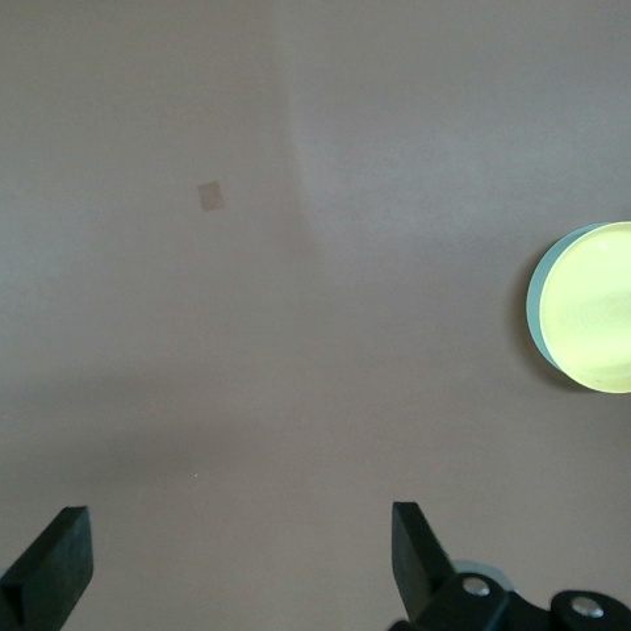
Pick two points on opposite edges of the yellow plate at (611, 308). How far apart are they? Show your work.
Real size: about 18.7 cm
Edges: (609, 224), (609, 392)
Size in pixels = 392 - 224 = 168 px
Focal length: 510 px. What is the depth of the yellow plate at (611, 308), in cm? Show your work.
Distance from the camera = focal length * real size / size in pixels = 510 * 18.7 / 168 = 56.8 cm
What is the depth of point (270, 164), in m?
0.553
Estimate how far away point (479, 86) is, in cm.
54.7
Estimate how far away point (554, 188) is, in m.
0.559
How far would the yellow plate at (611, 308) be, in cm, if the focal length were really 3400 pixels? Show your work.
Distance from the camera = focal length * real size / size in pixels = 3400 * 18.7 / 168 = 378.5 cm
